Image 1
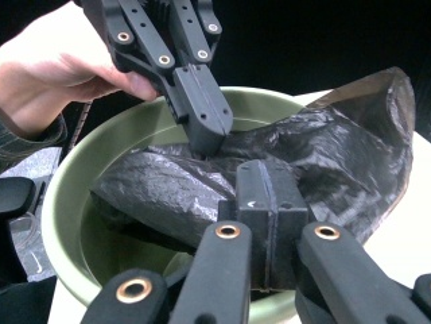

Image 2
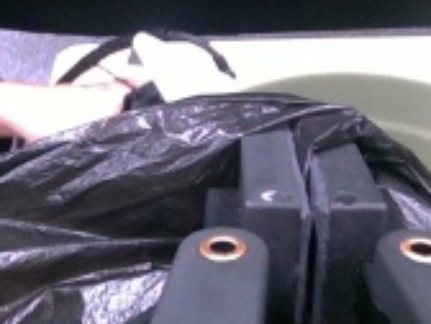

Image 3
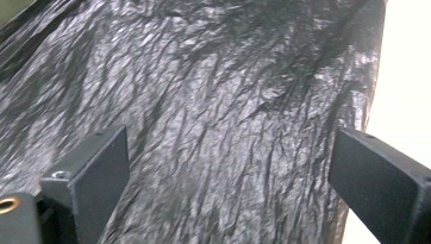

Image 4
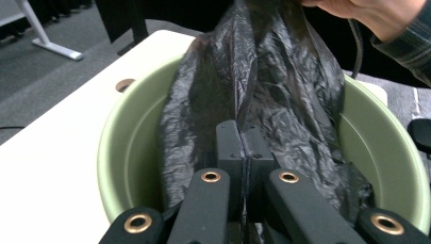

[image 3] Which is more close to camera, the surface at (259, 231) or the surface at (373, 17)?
The surface at (259, 231).

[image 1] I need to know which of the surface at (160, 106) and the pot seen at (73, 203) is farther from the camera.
The surface at (160, 106), by depth.

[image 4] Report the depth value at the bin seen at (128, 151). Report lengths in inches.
7.0 inches or so.

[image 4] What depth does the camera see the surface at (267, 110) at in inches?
Depth: 6.3 inches.

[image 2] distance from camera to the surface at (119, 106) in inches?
I'd estimate 15.1 inches.

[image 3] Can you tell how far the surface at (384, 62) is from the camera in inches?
Approximately 7.2 inches.

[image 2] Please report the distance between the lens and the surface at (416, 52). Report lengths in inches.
22.7 inches.

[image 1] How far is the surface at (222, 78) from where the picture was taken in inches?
I'd estimate 49.7 inches.

